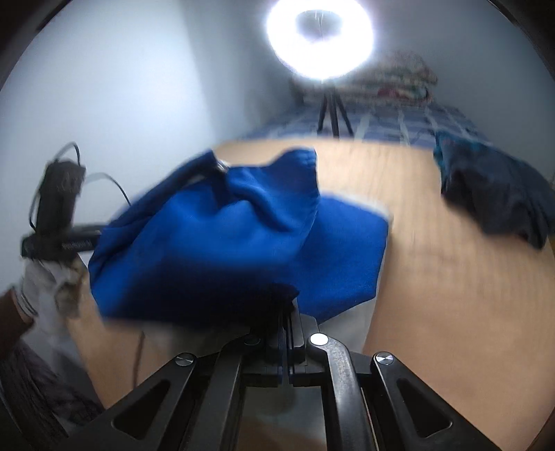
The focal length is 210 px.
The range from the camera to point (x=439, y=216) is 24 centimeters.
From the lens, point (x=271, y=339) is about 8 centimeters away.
Measured from the camera, point (x=246, y=108) is 77 centimeters away.
The distance between the lens and point (x=293, y=306) is 10 centimeters.
The depth of point (x=413, y=88) is 71 centimeters.
From where the picture was taken, point (x=244, y=131) is about 80 centimeters away.
Seen from the camera, point (x=410, y=229) lies at a depth of 24 centimeters.
Going straight from point (x=413, y=88) to point (x=293, y=306) covers 119 centimeters.
